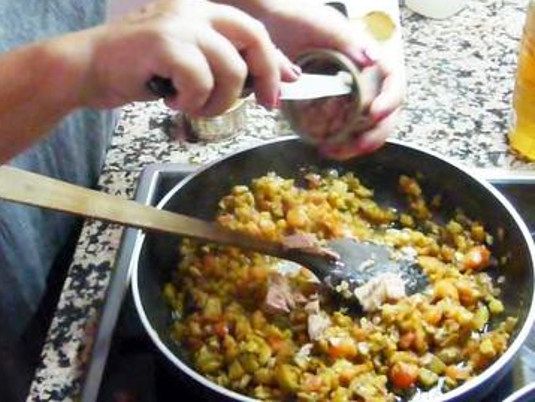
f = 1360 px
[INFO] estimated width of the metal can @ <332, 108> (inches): 2.5
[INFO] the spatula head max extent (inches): 3.7
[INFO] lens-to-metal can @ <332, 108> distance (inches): 35.4
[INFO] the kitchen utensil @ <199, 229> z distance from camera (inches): 36.1
